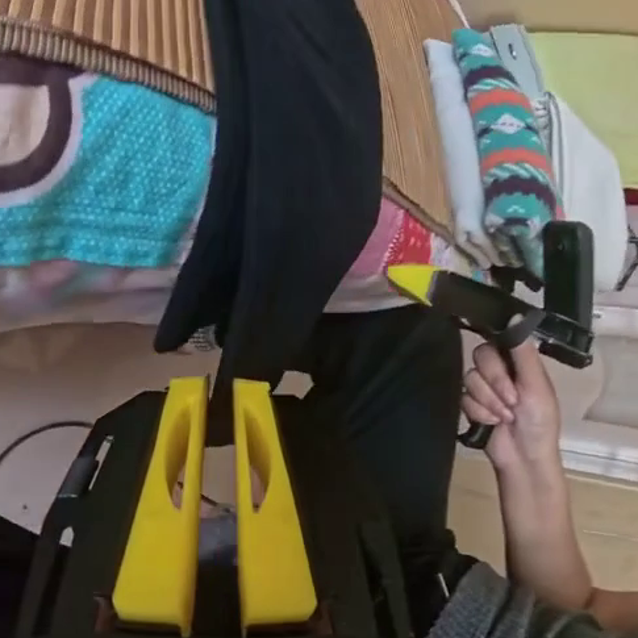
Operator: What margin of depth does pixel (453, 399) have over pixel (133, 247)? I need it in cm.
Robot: 37.7 centimeters.
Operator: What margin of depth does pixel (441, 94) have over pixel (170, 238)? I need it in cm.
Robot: 42.2 centimeters.
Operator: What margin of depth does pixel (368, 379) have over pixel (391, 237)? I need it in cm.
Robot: 14.4 centimeters.
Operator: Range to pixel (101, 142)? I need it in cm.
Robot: 13.5 centimeters.
